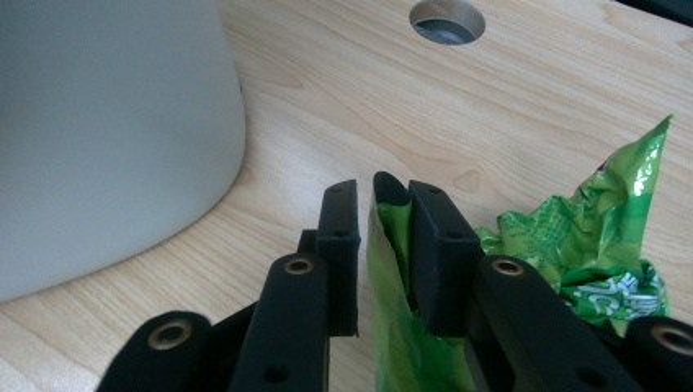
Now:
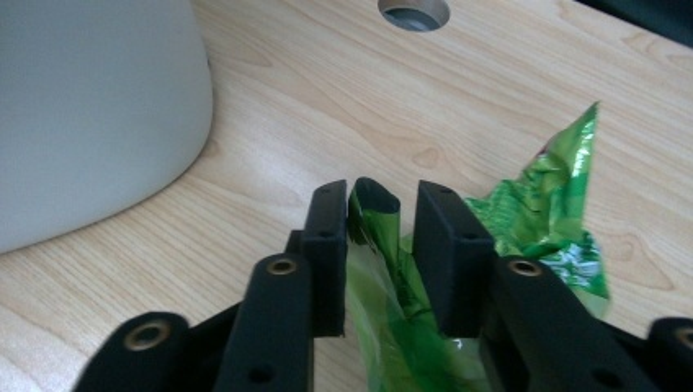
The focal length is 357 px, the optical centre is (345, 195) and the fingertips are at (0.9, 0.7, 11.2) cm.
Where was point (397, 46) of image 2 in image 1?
[431, 61]
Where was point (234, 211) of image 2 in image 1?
[269, 242]
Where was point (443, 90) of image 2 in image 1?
[482, 107]
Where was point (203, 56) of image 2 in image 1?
[234, 77]
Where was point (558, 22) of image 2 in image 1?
[602, 27]
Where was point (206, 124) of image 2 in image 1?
[239, 150]
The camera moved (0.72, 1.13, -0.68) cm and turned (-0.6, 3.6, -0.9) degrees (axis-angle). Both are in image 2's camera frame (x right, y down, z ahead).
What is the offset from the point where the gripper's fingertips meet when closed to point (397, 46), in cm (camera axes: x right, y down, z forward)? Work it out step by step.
Match in image 1: (431, 61)
Lens distortion: small
Corrected for the turn = (431, 61) rotated by (0.6, -3.6, 0.9) degrees = (410, 60)
Disparity in y = 60 - 46 = 14 px
Pixels from centre = 60 - 195 = -135 px
Depth = (focal length * move down - pixels from centre * move ahead) / disparity = (357 * 1.13 - (-135) * (-0.68)) / 14 = (403.41 - 91.8) / 14 = 311.61 / 14 = 22.3 cm
Right of the camera = (x - centre x) * depth / focal length = (397 - 345) * 22.3 / 357 = 3.2 cm
Down from the camera = (y - centre y) * depth / focal length = (46 - 195) * 22.3 / 357 = -9.3 cm
From the fingertips = (right, down, depth) - fingertips = (3.2, -9.3, 22.3) - (0.9, 0.7, 11.2) = (2.3, -10.0, 11.1) cm
Is that point where the fingertips would close? no
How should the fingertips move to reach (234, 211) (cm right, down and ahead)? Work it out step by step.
Match in image 1: (269, 242)
Lens distortion: small
Corrected for the turn = (269, 242) rotated by (0.6, -3.6, 0.9) degrees = (245, 238)
Disparity in y = 238 - 211 = 27 px
Pixels from centre = 238 - 195 = 43 px
Depth = (focal length * move down - pixels from centre * move ahead) / disparity = (357 * 1.13 - 43 * (-0.68)) / 27 = (403.41 - (-29.24)) / 27 = 432.65 / 27 = 16.0 cm
Right of the camera = (x - centre x) * depth / focal length = (234 - 345) * 16.0 / 357 = -5.0 cm
Down from the camera = (y - centre y) * depth / focal length = (211 - 195) * 16.0 / 357 = 0.7 cm
From the fingertips = (right, down, depth) - fingertips = (-5.0, 0.7, 16.0) - (0.9, 0.7, 11.2) = (-5.9, 0.0, 4.8) cm
Is that point where the fingertips would close? no
